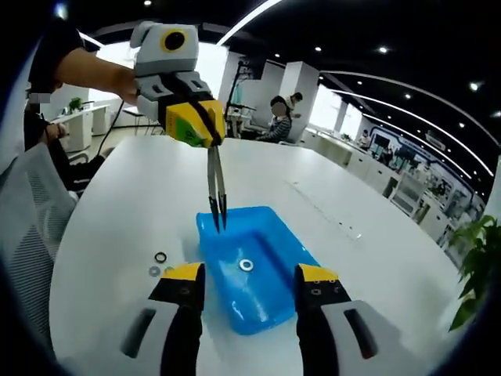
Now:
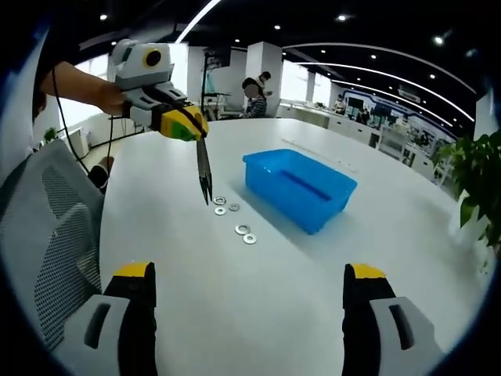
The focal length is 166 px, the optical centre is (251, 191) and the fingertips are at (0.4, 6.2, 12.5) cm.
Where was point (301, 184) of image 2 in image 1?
[270, 256]
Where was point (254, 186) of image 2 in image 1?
[204, 252]
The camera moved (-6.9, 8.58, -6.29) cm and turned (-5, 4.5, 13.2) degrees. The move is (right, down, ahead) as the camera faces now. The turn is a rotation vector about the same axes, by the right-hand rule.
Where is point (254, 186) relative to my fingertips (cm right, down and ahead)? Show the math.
In image 1: (204, 252)
Lens distortion: small
With the camera's turn undone = (204, 252) rotated by (5, -4.5, -13.2) degrees = (205, 248)
Disparity in y = 248 - 186 = 62 px
Pixels from centre = 248 - 191 = 57 px
Depth = (focal length · move down - pixels from centre · move ahead) / disparity = (166 · 8.58 - 57 · (-6.29)) / 62 = (1424.28 - (-358.53)) / 62 = 1782.81 / 62 = 28.8 cm
Right of the camera = (x - centre x) · depth / focal length = (254 - 251) · 28.8 / 166 = 0.5 cm
Down from the camera = (y - centre y) · depth / focal length = (186 - 191) · 28.8 / 166 = -0.9 cm
Offset = (right, down, depth) - fingertips = (0.5, -0.9, 28.8) - (0.4, 6.2, 12.5) = (0.1, -7.1, 16.3) cm
If I closed now, would that point be between the fingertips? no
